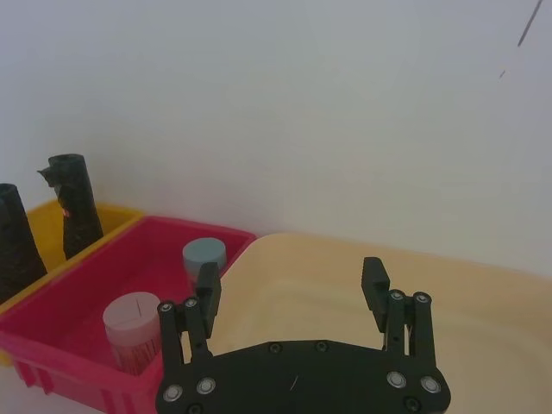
Q1. Is the spot at x=241, y=23 nearer the camera than the spot at x=489, y=129, or is it the reverse? Reply in plain English.
A1. The spot at x=489, y=129 is in front.

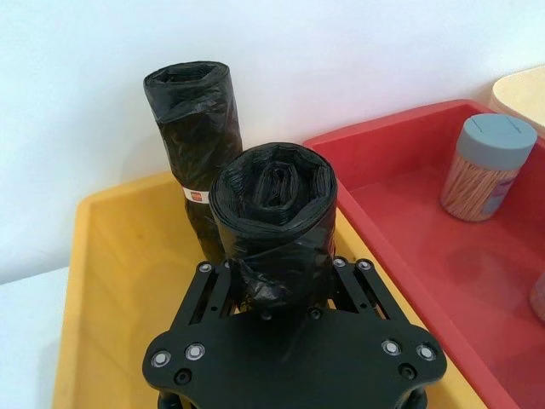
Q2. Is the spot at x=14, y=289 nearer the camera than the spot at x=157, y=37, or is it the reverse? Reply in plain English.
A2. The spot at x=157, y=37 is in front.

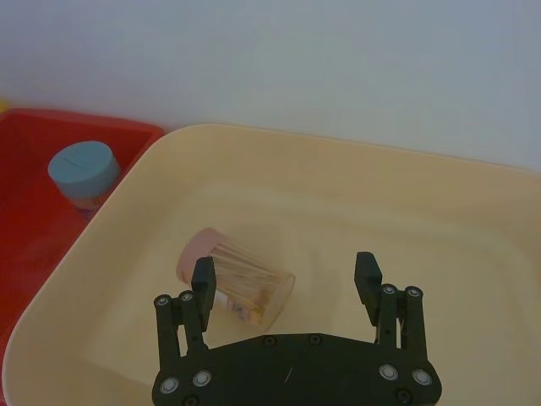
Q3. Is the spot at x=117, y=64 nearer the camera than the spot at x=59, y=355, or is it the reverse? Reply in plain English.
A3. The spot at x=59, y=355 is in front.

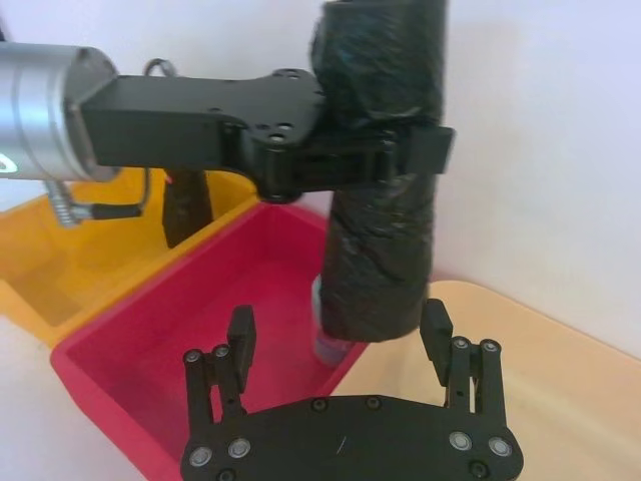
Q4. Is the spot at x=286, y=400 nearer the camera than the spot at x=430, y=432, or is it the reverse? Reply in plain English.
A4. The spot at x=430, y=432 is in front.

